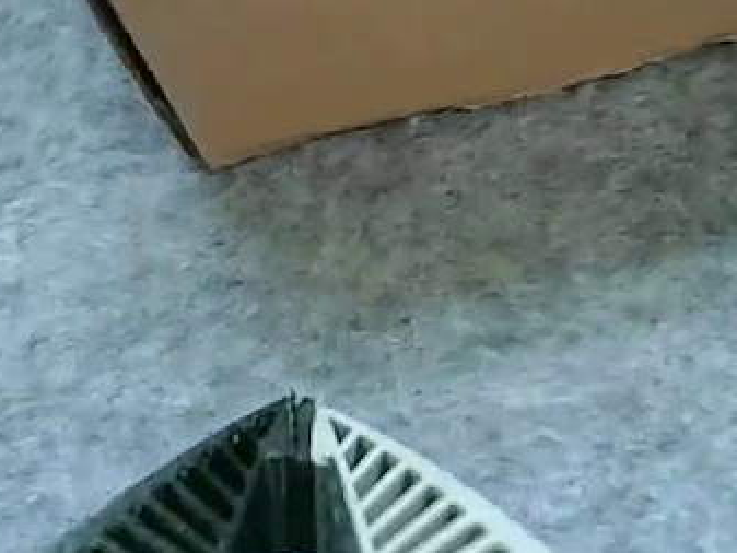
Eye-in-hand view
Q1. Looking at this photo, is the spot at 243,38 farther from the camera than the spot at 628,182? (yes/no)
A1. no

Q2. Estimate how far the spot at 628,182 lies from the spot at 488,394 in the physical scene.
A2. 1.7 inches

Q3. The spot at 375,138 — depth?
A3. 6.8 inches

Q4. The spot at 99,97 vs the spot at 646,387, which is nearer the lens?
A4. the spot at 646,387

Q5. Is the spot at 488,394 nearer the camera than the spot at 359,481, or is it the reverse?
A5. the spot at 359,481

